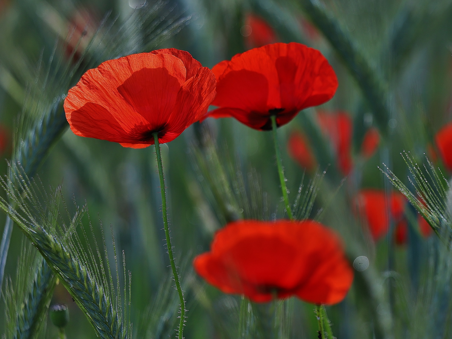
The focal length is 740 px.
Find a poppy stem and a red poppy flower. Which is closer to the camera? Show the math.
Poppy stem: at (281, 169), depth ≈ 36.2 cm
Red poppy flower: at (277, 261), depth ≈ 31.4 cm
Comparison: 31.4 < 36.2
Closer: red poppy flower
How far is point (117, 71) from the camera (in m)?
0.357
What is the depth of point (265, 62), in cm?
37.5
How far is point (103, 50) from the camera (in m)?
0.450
